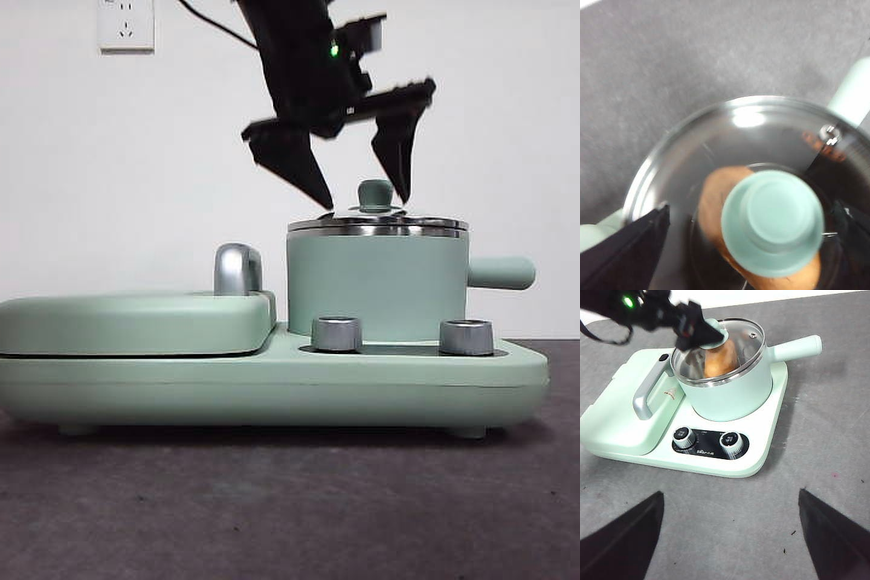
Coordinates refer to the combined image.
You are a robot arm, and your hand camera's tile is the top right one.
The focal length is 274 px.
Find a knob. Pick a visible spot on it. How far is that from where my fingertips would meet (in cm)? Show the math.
Where the fingertips would meet: pixel (754, 210), depth ≈ 12.3 cm
Knob: pixel (772, 221), depth ≈ 11.2 cm
Forward = object depth - fingertip depth = 11.2 - 12.3 = -1.1 cm
Right of the fingertips ≈ 0.7 cm
Down from the fingertips ≈ 0.1 cm
Total distance = √(forward² + right² + down²) = √((-1.1)² + 0.7² + 0.1²) = 1.3 cm
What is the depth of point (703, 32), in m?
0.387
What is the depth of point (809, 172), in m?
0.184
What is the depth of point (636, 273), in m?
0.095
